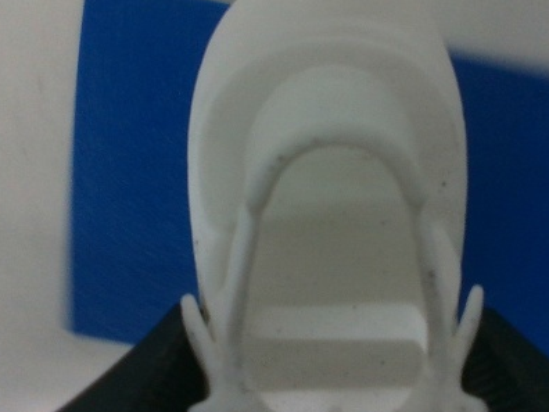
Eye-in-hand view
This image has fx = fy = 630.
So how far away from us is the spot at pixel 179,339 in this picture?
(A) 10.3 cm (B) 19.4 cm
A
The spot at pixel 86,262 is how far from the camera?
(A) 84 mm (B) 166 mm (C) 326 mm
B
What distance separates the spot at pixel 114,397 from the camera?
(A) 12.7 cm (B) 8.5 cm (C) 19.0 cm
B
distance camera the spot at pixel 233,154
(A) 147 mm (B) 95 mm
A
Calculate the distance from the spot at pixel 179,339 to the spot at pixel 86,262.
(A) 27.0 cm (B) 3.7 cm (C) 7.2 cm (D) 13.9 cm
C
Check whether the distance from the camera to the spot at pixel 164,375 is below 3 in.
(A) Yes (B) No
B
